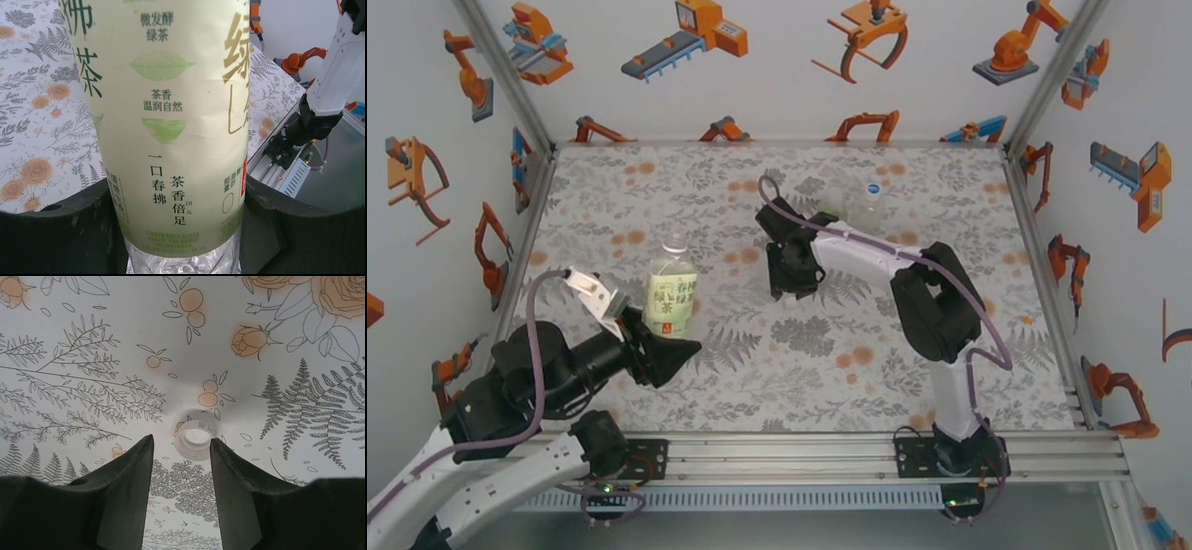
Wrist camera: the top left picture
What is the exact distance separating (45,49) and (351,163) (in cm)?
84.0

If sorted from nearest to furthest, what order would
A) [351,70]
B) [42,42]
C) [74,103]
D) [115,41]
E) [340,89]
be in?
1. [115,41]
2. [351,70]
3. [340,89]
4. [74,103]
5. [42,42]

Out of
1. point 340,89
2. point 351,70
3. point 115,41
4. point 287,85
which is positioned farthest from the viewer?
point 287,85

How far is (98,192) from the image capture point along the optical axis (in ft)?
0.29

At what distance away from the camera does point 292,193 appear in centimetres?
51.0

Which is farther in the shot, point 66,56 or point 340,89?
point 66,56

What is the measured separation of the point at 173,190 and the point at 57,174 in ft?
1.23

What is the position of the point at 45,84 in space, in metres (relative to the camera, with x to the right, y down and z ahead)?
(-0.277, -0.109, 0.454)

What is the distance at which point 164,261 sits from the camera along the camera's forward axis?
8.6 centimetres

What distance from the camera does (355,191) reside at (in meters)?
0.57

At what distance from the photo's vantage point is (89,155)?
411 mm

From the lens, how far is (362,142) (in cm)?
68.6

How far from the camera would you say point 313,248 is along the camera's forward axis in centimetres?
5.2

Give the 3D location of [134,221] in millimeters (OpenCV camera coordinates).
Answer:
(-17, 30, 81)

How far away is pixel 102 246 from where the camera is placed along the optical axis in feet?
0.27

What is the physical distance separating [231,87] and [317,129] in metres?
0.49

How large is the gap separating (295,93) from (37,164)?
716mm

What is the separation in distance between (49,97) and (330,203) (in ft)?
2.20

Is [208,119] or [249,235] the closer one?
[208,119]

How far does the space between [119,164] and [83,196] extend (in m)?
0.03

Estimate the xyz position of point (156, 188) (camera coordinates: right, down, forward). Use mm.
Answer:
(-7, 16, 69)

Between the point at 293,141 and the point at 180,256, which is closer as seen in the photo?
the point at 180,256

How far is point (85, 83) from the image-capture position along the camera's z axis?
0.212 feet
